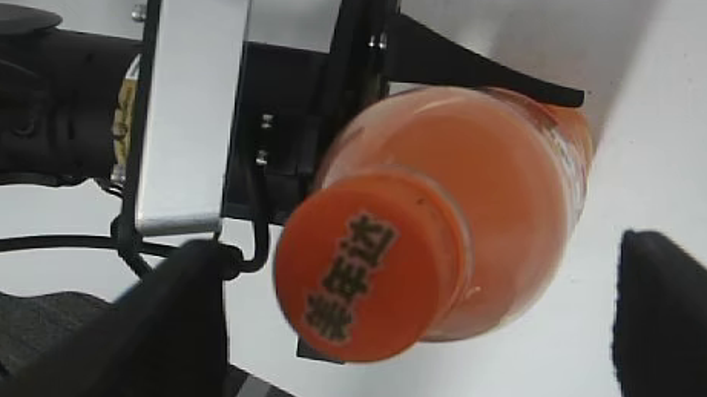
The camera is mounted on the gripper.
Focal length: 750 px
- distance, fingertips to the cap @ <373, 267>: 0.009 metres.
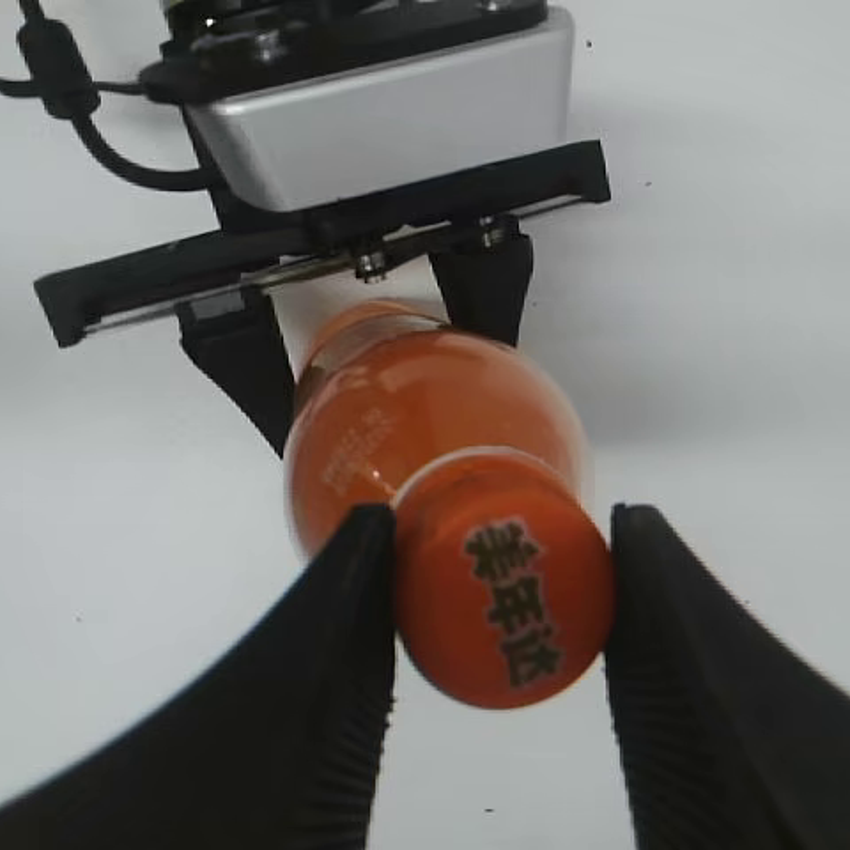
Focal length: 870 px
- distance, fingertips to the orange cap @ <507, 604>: 0.013 metres.
